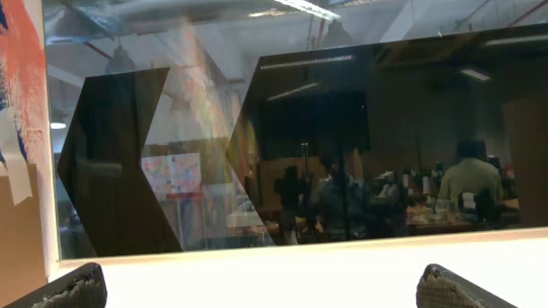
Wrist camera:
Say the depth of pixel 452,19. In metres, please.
0.714 m
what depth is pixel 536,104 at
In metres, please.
0.702 m
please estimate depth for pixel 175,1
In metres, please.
0.737 m
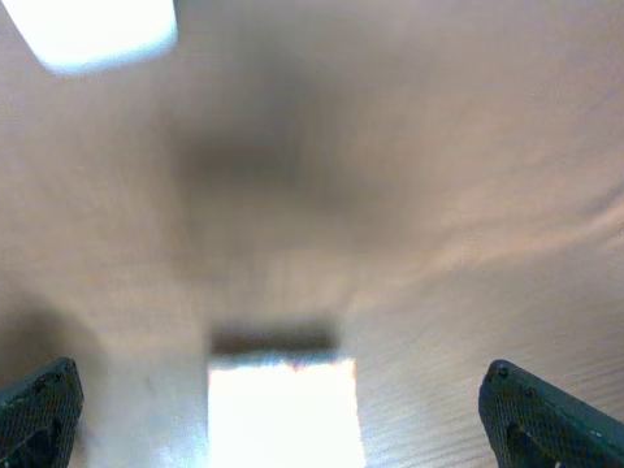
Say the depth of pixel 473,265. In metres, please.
0.250 m
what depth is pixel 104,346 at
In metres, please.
0.213 m
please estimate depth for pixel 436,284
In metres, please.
0.245 m
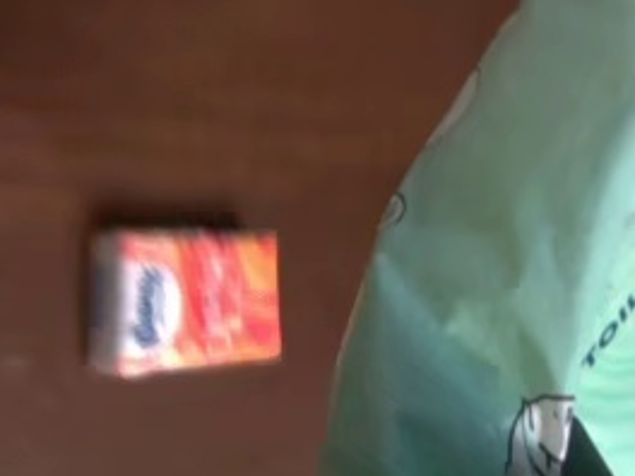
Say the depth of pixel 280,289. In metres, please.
0.390 m
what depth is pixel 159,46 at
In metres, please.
0.367 m
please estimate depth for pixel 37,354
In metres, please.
0.322 m
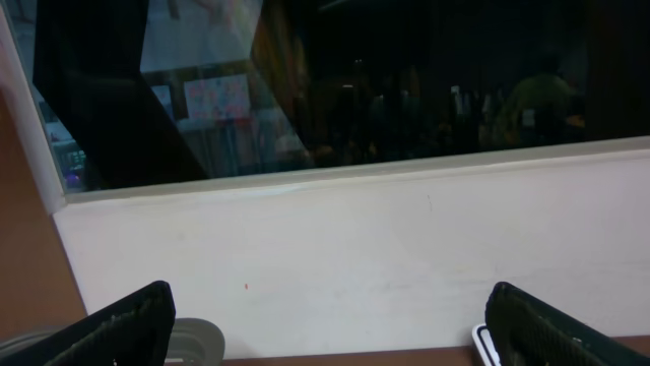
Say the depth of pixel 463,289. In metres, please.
0.619 m
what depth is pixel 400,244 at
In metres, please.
0.603 m
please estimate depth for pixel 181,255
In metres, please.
0.631 m
